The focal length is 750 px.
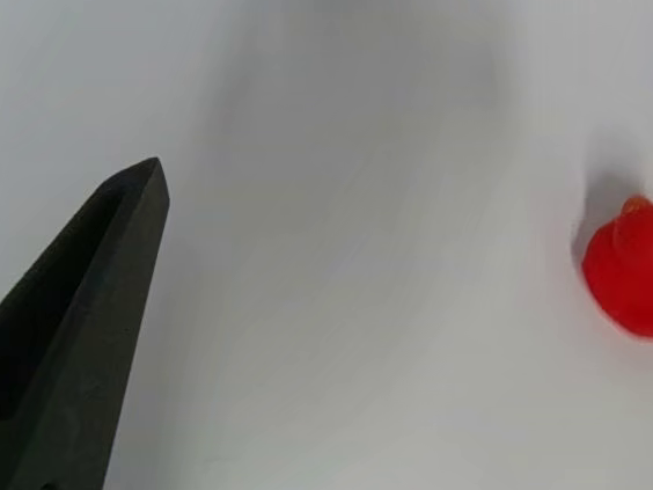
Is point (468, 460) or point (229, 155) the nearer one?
point (468, 460)

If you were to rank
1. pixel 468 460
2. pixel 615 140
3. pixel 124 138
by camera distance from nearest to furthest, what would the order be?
pixel 468 460 → pixel 615 140 → pixel 124 138

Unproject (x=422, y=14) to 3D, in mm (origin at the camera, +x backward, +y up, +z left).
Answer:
(-349, 110, -46)

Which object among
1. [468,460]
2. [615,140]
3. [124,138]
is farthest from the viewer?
[124,138]

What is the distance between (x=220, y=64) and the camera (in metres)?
0.354

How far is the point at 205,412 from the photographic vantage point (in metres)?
0.316

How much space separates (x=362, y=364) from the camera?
1.028ft

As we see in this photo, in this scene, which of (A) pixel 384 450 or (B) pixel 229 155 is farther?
(B) pixel 229 155

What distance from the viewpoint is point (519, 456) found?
29.7 centimetres

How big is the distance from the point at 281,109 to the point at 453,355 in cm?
13.5

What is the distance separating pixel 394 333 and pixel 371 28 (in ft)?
0.472

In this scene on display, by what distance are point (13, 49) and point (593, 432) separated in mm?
317

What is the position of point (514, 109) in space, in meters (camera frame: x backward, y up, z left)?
(-0.332, 0.062, -0.086)

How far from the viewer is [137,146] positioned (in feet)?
1.143

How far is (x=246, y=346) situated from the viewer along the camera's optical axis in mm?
321

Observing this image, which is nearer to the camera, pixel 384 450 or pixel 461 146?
pixel 384 450

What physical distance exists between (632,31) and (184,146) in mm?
215

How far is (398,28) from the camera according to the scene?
34.8cm

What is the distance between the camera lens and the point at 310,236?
329mm

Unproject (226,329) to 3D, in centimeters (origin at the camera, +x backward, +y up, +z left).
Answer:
(-32.4, -3.6, 4.2)

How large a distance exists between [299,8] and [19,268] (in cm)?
17.4

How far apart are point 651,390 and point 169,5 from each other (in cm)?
28.1

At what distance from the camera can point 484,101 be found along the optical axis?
0.335 m
